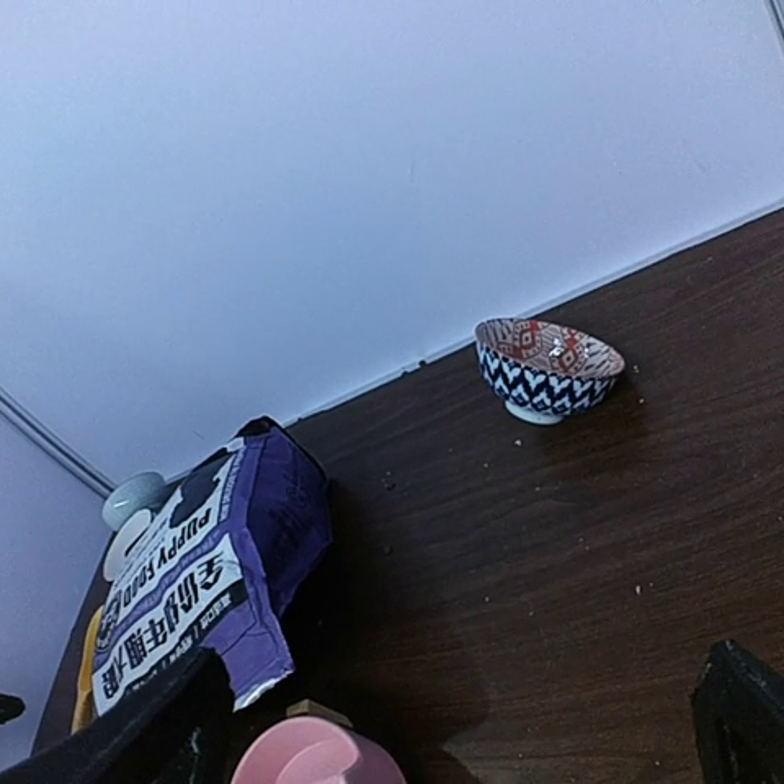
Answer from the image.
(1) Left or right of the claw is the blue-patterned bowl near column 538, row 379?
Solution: Right for the blue-patterned bowl near column 538, row 379.
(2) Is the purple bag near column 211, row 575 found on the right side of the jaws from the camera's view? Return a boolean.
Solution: false
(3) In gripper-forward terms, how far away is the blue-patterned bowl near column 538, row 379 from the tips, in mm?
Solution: 280 mm.
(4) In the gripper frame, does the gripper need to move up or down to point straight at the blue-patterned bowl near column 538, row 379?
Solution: It's down.
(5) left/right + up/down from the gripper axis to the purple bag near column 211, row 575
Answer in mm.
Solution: It's 168 mm left and 166 mm down.
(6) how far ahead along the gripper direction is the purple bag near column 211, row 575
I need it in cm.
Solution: The purple bag near column 211, row 575 is 20 cm ahead.
